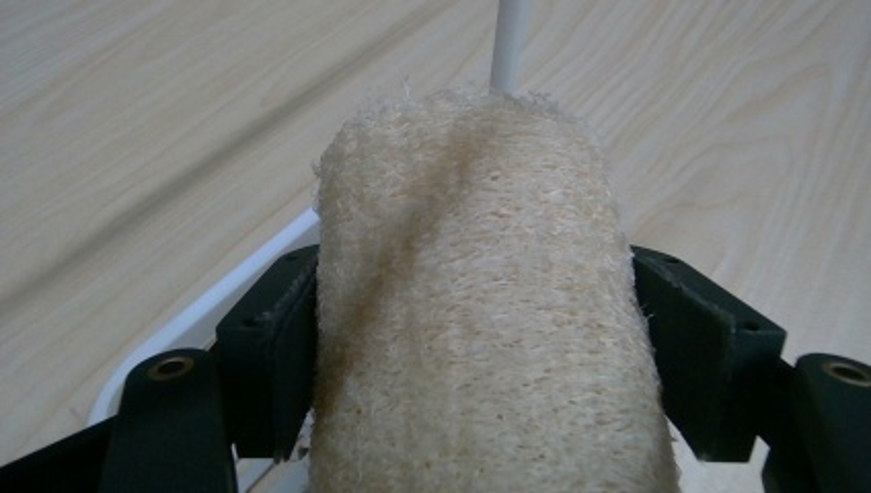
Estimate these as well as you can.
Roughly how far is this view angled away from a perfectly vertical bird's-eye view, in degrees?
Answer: 27
